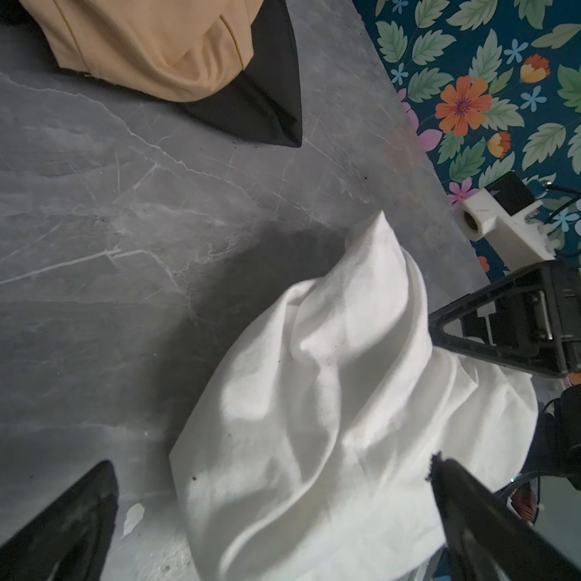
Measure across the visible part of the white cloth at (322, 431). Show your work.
Real size: about 15.2 cm
Endpoints: (238, 338), (432, 552)
Size in pixels = sqrt((432 - 238)^2 + (552 - 338)^2) = 289 px
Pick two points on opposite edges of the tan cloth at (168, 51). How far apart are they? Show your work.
Real size: about 11.6 cm
Endpoints: (53, 51), (252, 51)
Size in pixels = 252 - 53 = 199 px
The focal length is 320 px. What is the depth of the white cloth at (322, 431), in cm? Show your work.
Distance from the camera = focal length * real size / size in pixels = 320 * 15.2 / 289 = 16.8 cm
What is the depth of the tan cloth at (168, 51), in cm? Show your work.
Distance from the camera = focal length * real size / size in pixels = 320 * 11.6 / 199 = 18.7 cm
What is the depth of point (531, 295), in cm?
18.6
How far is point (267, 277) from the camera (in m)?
0.270
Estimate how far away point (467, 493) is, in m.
0.080
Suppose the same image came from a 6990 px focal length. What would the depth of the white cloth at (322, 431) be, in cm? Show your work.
Distance from the camera = focal length * real size / size in pixels = 6990 * 15.2 / 289 = 367.6 cm
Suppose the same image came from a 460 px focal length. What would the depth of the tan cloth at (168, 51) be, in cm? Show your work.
Distance from the camera = focal length * real size / size in pixels = 460 * 11.6 / 199 = 26.8 cm
